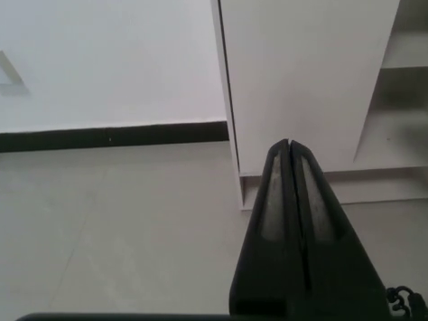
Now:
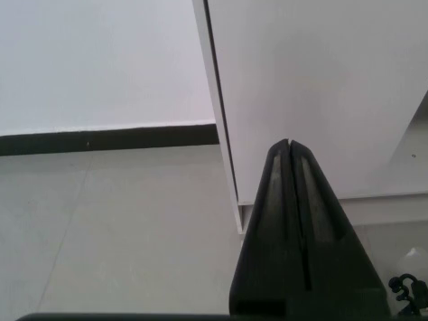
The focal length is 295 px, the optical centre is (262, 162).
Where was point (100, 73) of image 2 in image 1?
[127, 75]
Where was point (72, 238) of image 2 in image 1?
[97, 215]
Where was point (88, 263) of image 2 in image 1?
[110, 235]
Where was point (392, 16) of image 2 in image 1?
[347, 9]
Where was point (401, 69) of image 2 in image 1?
[359, 49]
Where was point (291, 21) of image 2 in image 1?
[277, 13]
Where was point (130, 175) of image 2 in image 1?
[147, 165]
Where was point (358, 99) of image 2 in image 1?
[330, 74]
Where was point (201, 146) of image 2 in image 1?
[208, 142]
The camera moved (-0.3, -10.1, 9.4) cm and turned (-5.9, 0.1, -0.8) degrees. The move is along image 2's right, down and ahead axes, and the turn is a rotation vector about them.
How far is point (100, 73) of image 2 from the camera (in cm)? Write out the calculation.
Same point in image 1: (127, 75)
Lens distortion: small
With the camera's turn undone = (127, 75) rotated by (5.9, -0.1, 0.8) degrees = (123, 39)
Parallax in y = 39 - 73 = -34 px
Pixels from centre = 39 - 162 = -123 px
Depth = (focal length × move down - pixels from centre × move ahead) / parallax = (295 × (-10.1) - (-123) × 9.4) / (-34) = (-2979.5 - (-1156.2)) / (-34) = -1823.3 / (-34) = 53.6 cm
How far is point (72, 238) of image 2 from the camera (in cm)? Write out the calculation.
Same point in image 1: (97, 215)
Lens distortion: small
With the camera's turn undone = (97, 215) rotated by (5.9, -0.1, 0.8) degrees = (98, 182)
Parallax in y = 182 - 238 = -56 px
Pixels from centre = 182 - 162 = 20 px
Depth = (focal length × move down - pixels from centre × move ahead) / parallax = (295 × (-10.1) - 20 × 9.4) / (-56) = (-2979.5 - 188) / (-56) = -3167.5 / (-56) = 56.6 cm
